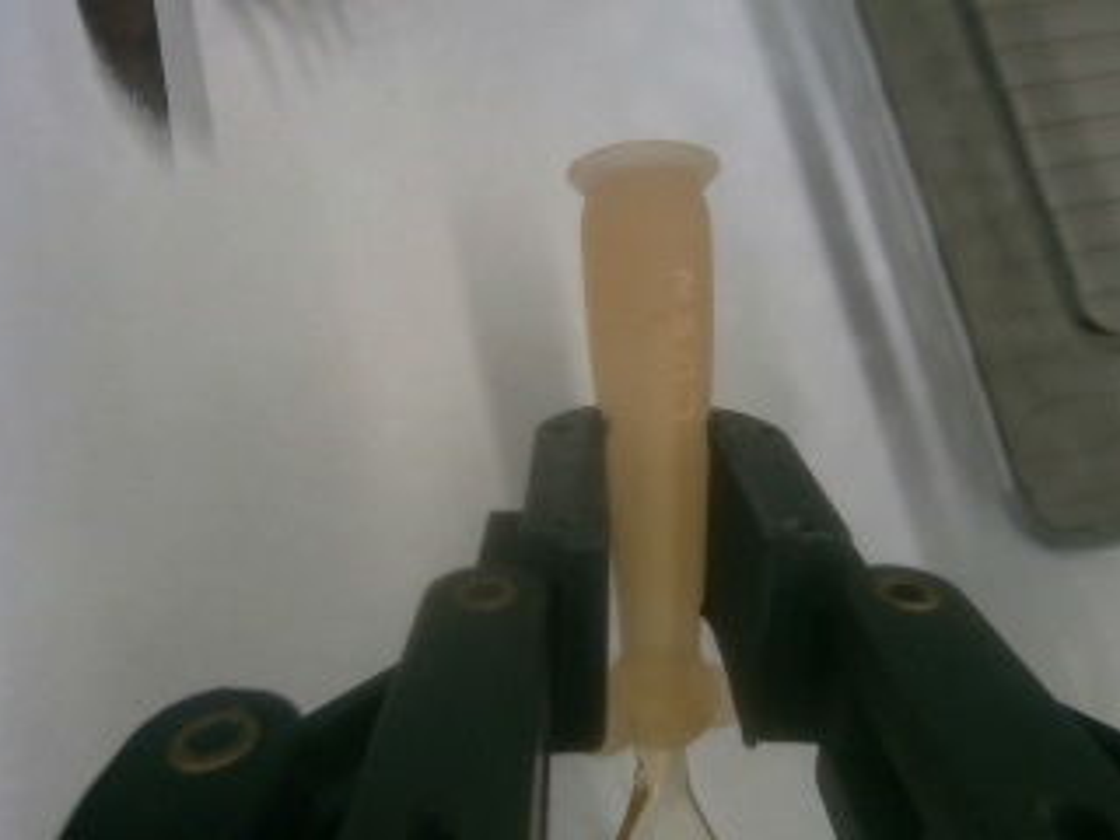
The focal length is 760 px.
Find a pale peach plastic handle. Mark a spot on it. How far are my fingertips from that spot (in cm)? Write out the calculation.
Where the fingertips would meet: at (647, 465), depth ≈ 11.2 cm
Pale peach plastic handle: at (642, 183), depth ≈ 8.7 cm
Forward = object depth - fingertip depth = 8.7 - 11.2 = -2.5 cm
Right of the fingertips ≈ -0.2 cm
Down from the fingertips ≈ -3.4 cm
Distance = sqrt(forward^2 + right^2 + down^2) = sqrt((-2.5)^2 + (-0.2)^2 + (-3.4)^2) = 4.2 cm
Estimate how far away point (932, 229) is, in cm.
16.2
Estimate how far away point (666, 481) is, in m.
0.088
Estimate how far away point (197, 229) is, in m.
0.146
